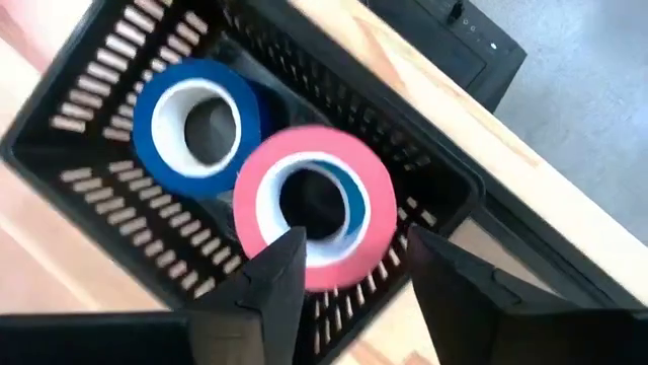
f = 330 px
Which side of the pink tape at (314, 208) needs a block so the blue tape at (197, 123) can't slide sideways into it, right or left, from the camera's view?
left

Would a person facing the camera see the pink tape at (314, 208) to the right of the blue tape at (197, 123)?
no

